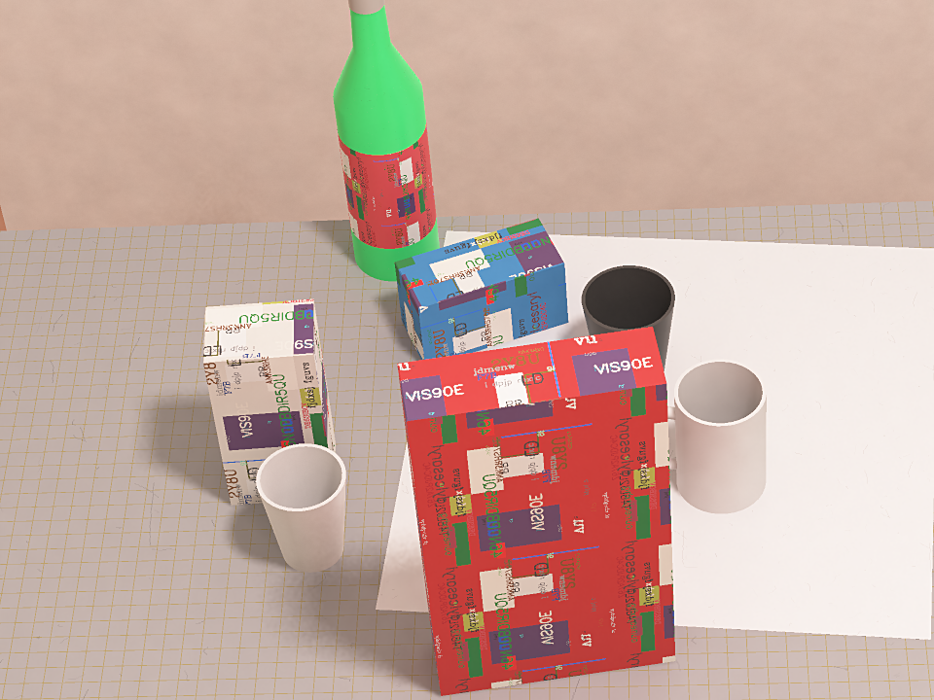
The mug at column 720, row 436 from the cup at column 305, row 504, distance?

0.34 m

How far is the box at column 483, row 291 from me, looking through this camera?

2.45 m

I'd like the distance from the camera to the cup at column 305, row 504.

2.36 m

Which is nearer to us in this shot, the spot at column 667, row 501 or the spot at column 628, row 315?

the spot at column 667, row 501

